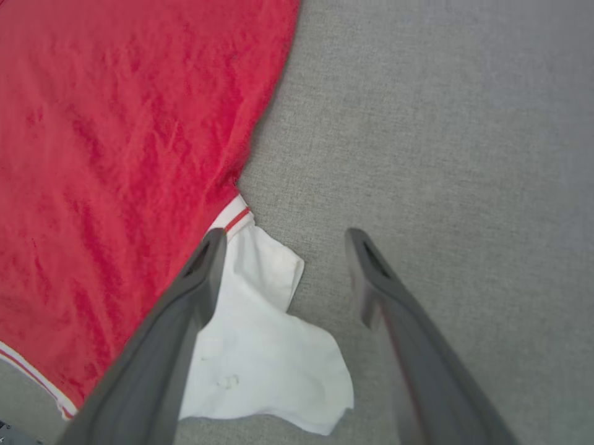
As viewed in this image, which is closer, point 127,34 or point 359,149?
point 359,149

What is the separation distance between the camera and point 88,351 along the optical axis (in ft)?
0.66

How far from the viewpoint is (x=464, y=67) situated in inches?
8.96

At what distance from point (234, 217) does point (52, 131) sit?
17.9 cm

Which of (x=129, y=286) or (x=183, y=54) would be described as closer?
(x=129, y=286)

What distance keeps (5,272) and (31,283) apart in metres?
0.03

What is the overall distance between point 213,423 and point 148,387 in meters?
0.16

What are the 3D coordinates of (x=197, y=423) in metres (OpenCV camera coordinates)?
(-0.064, 0.130, 0.189)

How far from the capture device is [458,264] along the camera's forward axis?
194 millimetres

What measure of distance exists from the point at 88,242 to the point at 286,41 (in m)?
0.22

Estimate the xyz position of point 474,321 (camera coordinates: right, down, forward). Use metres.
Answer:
(0.107, 0.060, 0.187)

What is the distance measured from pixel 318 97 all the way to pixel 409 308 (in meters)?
0.19

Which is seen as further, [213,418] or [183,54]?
[183,54]

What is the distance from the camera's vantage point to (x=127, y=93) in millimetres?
234

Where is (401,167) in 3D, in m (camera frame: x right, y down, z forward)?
(0.071, -0.037, 0.209)

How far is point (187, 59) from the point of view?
0.24 metres

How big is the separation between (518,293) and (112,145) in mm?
299

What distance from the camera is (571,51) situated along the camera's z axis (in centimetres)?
23.1

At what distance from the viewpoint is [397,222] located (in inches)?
7.90

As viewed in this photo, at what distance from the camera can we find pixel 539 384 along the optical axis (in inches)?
7.04

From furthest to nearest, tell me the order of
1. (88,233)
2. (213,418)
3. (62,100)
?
(62,100), (88,233), (213,418)

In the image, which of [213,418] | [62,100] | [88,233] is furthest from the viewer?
[62,100]

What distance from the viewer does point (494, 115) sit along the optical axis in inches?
8.52
